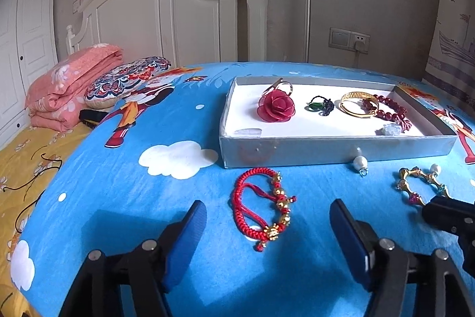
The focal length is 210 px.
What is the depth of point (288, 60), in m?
0.834
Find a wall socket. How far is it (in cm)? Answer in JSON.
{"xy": [340, 39], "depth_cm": 73.4}
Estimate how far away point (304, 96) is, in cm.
30.8
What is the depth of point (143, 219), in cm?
13.5
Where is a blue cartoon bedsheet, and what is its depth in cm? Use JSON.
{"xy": [290, 303], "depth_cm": 9.4}
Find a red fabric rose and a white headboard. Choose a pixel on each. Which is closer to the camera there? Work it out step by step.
Red fabric rose: pixel (277, 107), depth ~ 24.0 cm
White headboard: pixel (155, 7), depth ~ 71.0 cm
Comparison: 24.0 < 71.0
Answer: red fabric rose
